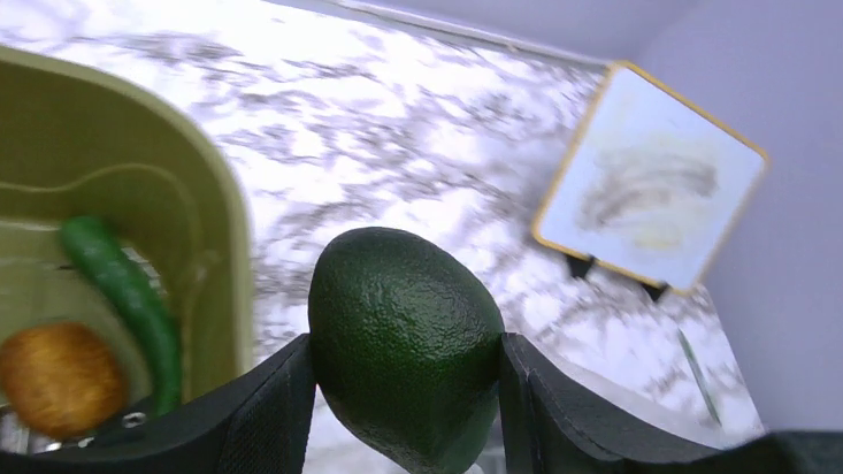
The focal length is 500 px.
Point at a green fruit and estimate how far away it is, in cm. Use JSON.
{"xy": [405, 316], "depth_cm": 12.7}
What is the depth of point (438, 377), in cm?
12.7
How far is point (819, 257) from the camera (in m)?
0.707
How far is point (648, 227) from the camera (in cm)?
62.5
